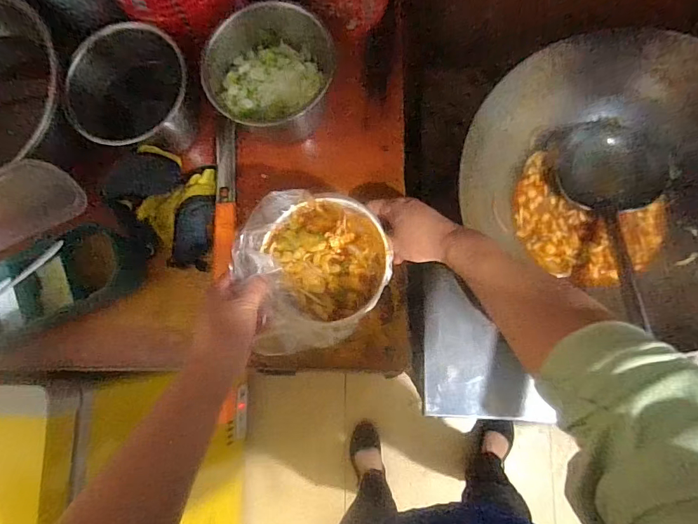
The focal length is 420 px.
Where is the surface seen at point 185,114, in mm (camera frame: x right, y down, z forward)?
(-205, -184, 526)

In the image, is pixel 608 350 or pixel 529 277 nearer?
pixel 608 350

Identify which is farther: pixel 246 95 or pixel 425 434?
pixel 425 434

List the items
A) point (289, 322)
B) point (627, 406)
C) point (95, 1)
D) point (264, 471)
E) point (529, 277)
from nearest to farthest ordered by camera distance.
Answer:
1. point (627, 406)
2. point (529, 277)
3. point (289, 322)
4. point (95, 1)
5. point (264, 471)

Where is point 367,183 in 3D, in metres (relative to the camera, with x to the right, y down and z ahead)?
(0.022, -0.096, 0.533)

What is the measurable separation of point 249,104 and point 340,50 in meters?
0.148

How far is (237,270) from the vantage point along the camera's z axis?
1.372ft

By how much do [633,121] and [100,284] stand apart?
27.74 inches

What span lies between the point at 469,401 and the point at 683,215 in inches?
14.50

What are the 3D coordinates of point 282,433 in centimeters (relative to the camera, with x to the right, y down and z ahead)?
(-20.1, 52.1, 125.5)

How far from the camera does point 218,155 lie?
553 mm

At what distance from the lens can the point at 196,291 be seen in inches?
21.22

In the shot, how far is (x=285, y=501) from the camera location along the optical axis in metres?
1.291

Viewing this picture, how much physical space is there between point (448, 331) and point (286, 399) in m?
0.772

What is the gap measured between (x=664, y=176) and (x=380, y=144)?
1.230 ft

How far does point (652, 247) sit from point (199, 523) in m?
1.004

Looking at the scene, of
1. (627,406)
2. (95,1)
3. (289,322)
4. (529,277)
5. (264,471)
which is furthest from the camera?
(264,471)

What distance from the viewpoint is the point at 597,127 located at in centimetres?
57.7

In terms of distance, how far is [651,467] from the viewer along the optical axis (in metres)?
0.246

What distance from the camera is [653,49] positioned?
1.830ft

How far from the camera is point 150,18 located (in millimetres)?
483

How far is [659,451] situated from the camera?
0.806 ft

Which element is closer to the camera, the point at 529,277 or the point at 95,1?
the point at 529,277
